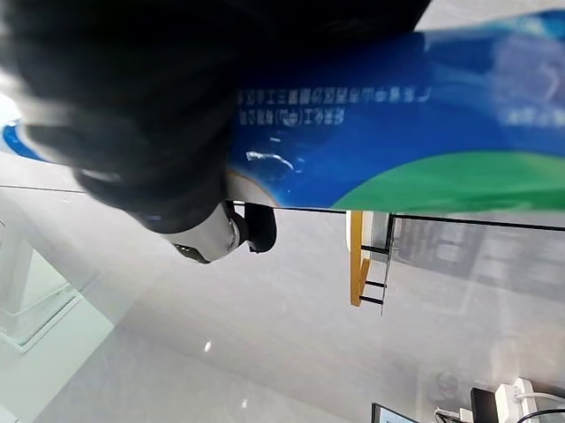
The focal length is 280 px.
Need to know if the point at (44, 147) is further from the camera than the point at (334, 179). no
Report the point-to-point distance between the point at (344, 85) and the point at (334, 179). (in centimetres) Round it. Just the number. 3
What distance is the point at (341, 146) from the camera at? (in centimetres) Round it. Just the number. 8
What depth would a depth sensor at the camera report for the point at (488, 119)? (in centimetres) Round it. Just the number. 6
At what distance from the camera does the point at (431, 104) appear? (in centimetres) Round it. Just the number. 6
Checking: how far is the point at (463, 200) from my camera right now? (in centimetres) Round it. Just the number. 8
